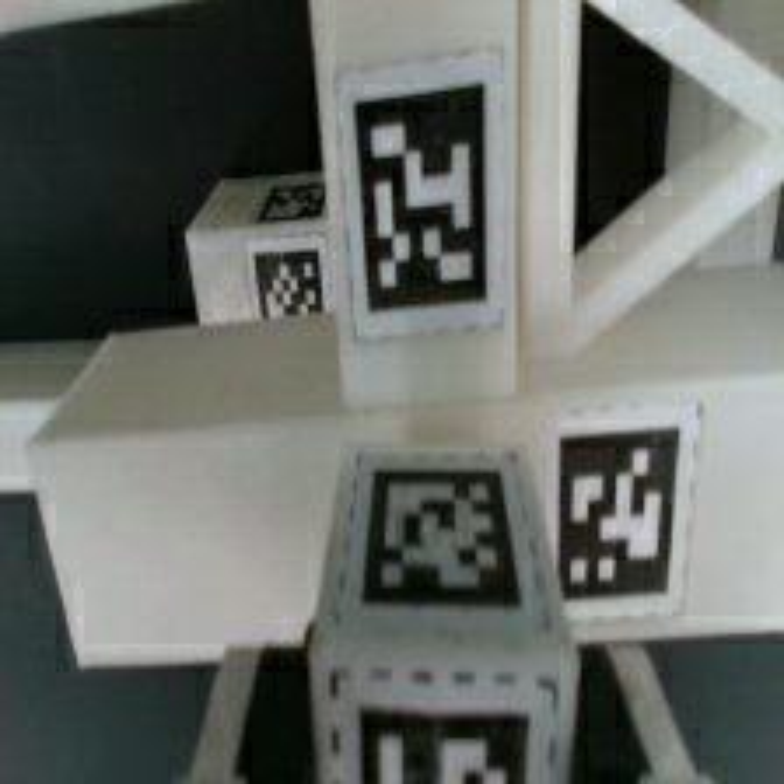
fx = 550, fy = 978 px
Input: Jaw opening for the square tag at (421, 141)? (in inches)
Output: I'd estimate 1.0in.
